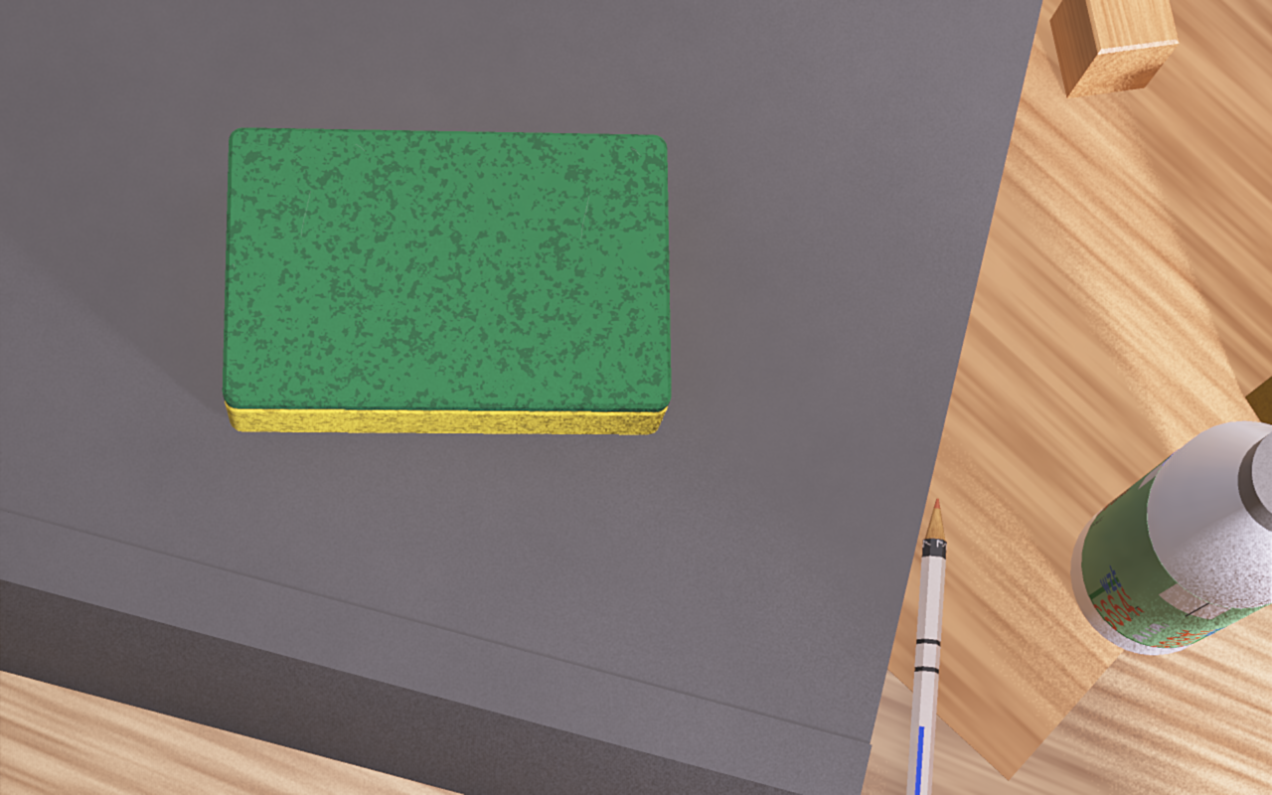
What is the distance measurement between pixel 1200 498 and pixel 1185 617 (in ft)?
0.209

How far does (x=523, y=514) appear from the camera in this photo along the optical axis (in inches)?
25.90

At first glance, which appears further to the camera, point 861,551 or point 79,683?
point 79,683

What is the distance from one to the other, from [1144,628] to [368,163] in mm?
332

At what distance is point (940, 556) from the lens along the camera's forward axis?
87.6 cm

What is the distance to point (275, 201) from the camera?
640 mm

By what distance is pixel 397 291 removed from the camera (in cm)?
63.7

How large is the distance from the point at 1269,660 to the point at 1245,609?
99 millimetres

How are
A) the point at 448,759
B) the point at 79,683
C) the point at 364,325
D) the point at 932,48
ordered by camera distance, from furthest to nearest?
the point at 79,683 → the point at 448,759 → the point at 932,48 → the point at 364,325

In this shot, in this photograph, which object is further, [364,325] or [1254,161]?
[1254,161]

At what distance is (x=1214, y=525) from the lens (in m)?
0.762

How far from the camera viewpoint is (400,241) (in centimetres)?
64.1

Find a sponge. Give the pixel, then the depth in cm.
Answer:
(446, 282), 63.9 cm

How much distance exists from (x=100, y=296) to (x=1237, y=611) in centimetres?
35.4

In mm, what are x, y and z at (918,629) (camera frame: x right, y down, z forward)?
(93, 76, 872)

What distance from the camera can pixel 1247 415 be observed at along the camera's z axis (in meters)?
0.905

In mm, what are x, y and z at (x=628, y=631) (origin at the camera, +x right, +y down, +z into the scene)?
(-2, 58, 653)

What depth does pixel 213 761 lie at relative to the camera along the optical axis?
84.7 centimetres
